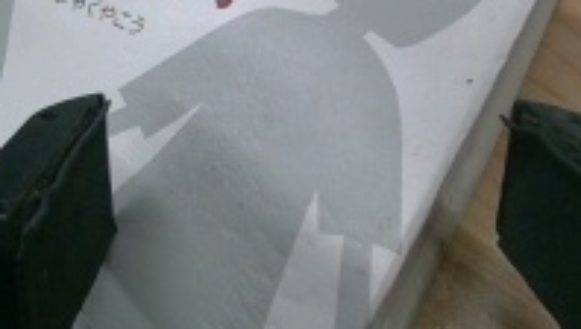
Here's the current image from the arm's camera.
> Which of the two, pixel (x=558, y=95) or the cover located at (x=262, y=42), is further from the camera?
pixel (x=558, y=95)
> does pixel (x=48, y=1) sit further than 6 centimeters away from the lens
Yes.
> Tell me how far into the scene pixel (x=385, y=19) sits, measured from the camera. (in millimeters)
97
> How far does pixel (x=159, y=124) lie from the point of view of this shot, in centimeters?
9.7
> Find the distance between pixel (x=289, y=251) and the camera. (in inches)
3.4
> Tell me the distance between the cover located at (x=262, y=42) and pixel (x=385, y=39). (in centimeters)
1.9
